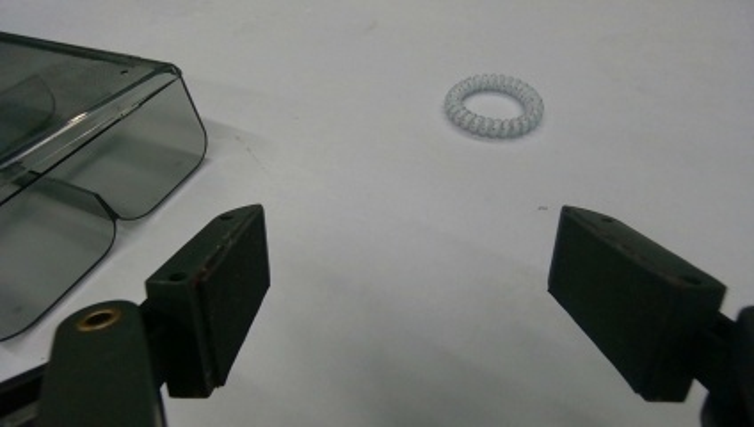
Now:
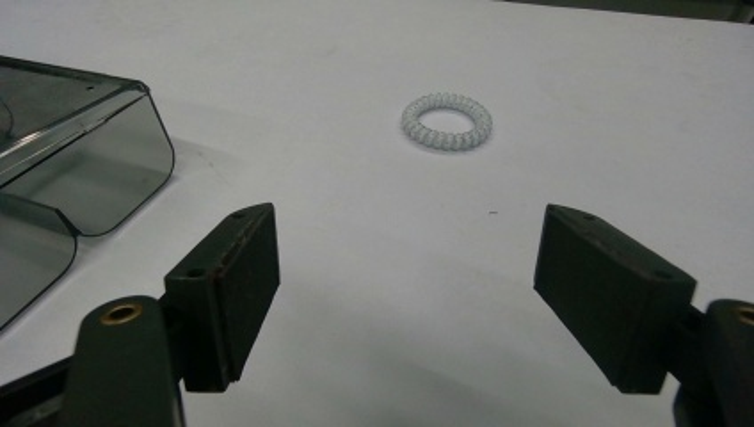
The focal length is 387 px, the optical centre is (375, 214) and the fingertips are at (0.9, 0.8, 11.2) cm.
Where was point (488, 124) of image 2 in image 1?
[539, 109]
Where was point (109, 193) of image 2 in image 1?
[145, 176]
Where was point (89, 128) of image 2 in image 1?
[126, 113]
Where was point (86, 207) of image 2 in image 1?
[123, 191]
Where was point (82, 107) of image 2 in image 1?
[118, 91]
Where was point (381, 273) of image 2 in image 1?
[419, 269]
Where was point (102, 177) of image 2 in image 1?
[138, 159]
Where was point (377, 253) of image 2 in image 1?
[416, 248]
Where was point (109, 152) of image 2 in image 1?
[145, 135]
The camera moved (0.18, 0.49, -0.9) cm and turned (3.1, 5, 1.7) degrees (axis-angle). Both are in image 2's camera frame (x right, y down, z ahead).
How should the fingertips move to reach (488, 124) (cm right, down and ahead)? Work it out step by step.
In image 1: (539, 109)
Lens distortion: small
Corrected for the turn = (539, 109) rotated by (-3.1, -5, -1.7) degrees = (496, 130)
Disparity in x = 496 - 488 = 8 px, too small to triangulate
Depth: about 22.5 cm
Right of the camera = (x - centre x) * depth / focal length = (488 - 375) * 22.5 / 387 = 6.6 cm
Down from the camera = (y - centre y) * depth / focal length = (124 - 214) * 22.5 / 387 = -5.2 cm
From the fingertips = (right, down, depth) - fingertips = (6.6, -5.2, 22.5) - (0.9, 0.8, 11.2) = (5.7, -6.0, 11.3) cm
Between the fingers? no
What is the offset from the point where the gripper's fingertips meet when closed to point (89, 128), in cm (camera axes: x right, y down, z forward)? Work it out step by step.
In image 1: (126, 113)
Lens distortion: small
Corrected for the turn = (126, 113) rotated by (-3.1, -5, -1.7) degrees = (76, 138)
Disparity in x = 76 - 89 = -13 px
Pixels from centre = 76 - 375 = -299 px
Depth = (focal length * move right - pixels from centre * move ahead) / disparity = (387 * 0.18 - (-299) * (-0.9)) / (-13) = (69.66 - 269.1) / (-13) = -199.44 / (-13) = 15.3 cm
Right of the camera = (x - centre x) * depth / focal length = (89 - 375) * 15.3 / 387 = -11.3 cm
Down from the camera = (y - centre y) * depth / focal length = (128 - 214) * 15.3 / 387 = -3.4 cm
From the fingertips = (right, down, depth) - fingertips = (-11.3, -3.4, 15.3) - (0.9, 0.8, 11.2) = (-12.2, -4.2, 4.1) cm
Between the fingers? no
